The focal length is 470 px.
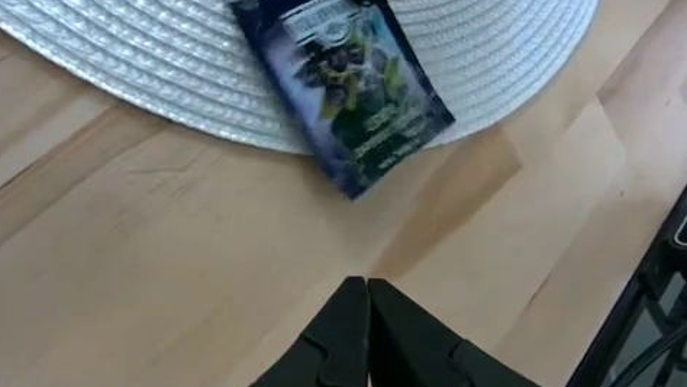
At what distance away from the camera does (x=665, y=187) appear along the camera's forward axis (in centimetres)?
28.2

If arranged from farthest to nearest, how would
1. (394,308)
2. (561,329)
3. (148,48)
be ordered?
(561,329) > (148,48) > (394,308)

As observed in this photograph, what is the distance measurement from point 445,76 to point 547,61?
0.066 m

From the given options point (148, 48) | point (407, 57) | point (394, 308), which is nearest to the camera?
point (394, 308)

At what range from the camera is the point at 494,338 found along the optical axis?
210 mm

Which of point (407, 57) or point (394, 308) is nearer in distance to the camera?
point (394, 308)

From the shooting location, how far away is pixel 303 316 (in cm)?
16.6

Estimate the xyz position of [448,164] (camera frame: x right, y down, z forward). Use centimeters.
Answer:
(4.4, -1.2, 20.2)

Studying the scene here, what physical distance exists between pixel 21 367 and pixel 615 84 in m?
0.294

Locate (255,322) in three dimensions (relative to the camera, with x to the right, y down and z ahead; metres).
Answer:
(-0.030, 0.044, 0.158)

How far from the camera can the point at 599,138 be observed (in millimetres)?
253

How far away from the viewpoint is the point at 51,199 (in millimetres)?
131

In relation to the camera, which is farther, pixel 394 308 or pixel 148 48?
pixel 148 48

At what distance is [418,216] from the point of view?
7.60 inches

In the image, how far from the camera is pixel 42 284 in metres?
0.129

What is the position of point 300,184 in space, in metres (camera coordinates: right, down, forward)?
(-0.016, -0.003, 0.169)

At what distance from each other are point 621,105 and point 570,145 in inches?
1.98

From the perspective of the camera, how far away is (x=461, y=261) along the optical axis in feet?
0.666

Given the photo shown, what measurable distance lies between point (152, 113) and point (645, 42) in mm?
274

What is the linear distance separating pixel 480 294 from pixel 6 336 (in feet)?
0.574

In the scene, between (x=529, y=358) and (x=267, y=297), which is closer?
(x=267, y=297)

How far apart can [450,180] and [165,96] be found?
0.118 meters

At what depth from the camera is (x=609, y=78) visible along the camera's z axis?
0.260 m
